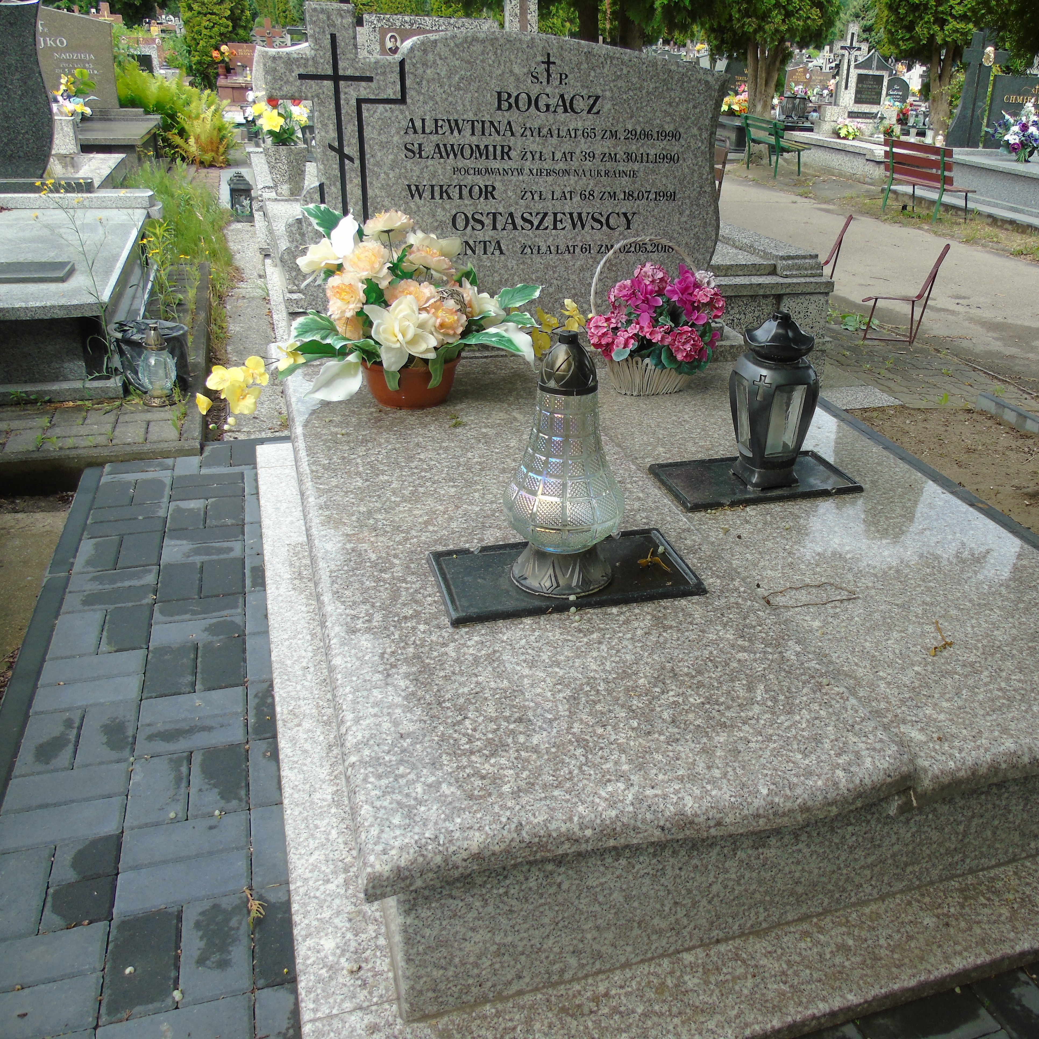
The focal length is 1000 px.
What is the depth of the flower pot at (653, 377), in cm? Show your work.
Edge pixels: (610, 379), (692, 375)
Real size: about 25.7 cm
Size in the image = sqrt((692 - 610)^2 + (379 - 375)^2) = 82 px
Distance from the camera = focal length * real size / size in the image = 1000 * 25.7 / 82 = 313.4 cm
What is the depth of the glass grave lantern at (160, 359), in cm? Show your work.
Edge pixels: (153, 322), (160, 406)
Real size: about 29.3 cm
Size in the image = sqrt((160 - 153)^2 + (406 - 322)^2) = 84 px
Distance from the camera = focal length * real size / size in the image = 1000 * 29.3 / 84 = 348.8 cm
